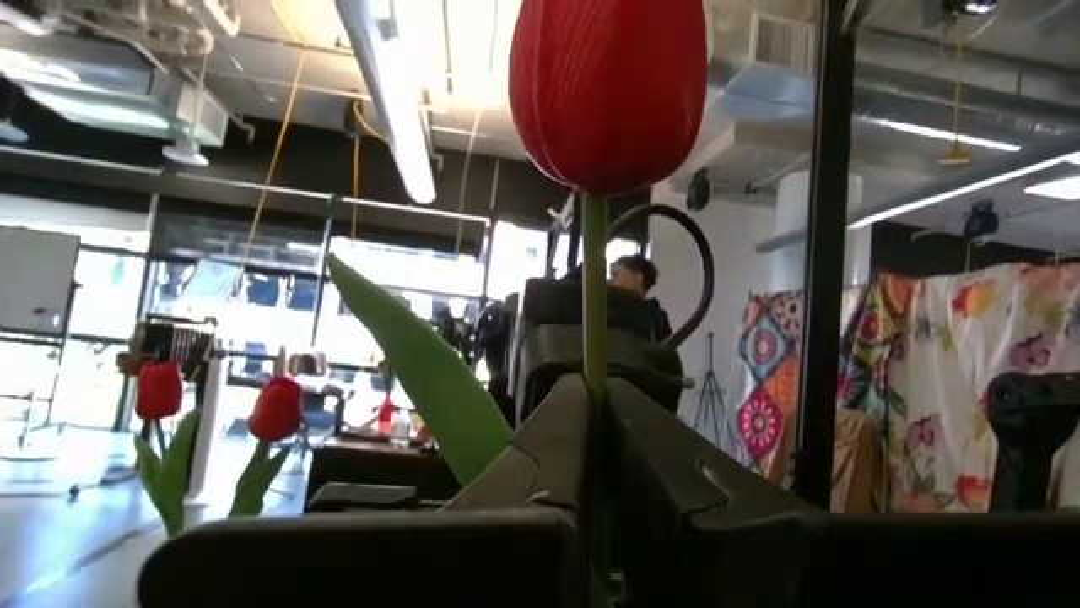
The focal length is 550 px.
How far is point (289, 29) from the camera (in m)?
3.550
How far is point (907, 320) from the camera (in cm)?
245.1
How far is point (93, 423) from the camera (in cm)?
400.1
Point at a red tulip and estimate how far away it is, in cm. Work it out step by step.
Location: (608, 76)
Edges: (510, 97), (706, 97)
Span in the image = 706 - 510 = 196 px
Actual span: about 3.4 cm
Depth = focal length * actual span / span in the image = 550 * 3.4 / 196 = 9.5 cm
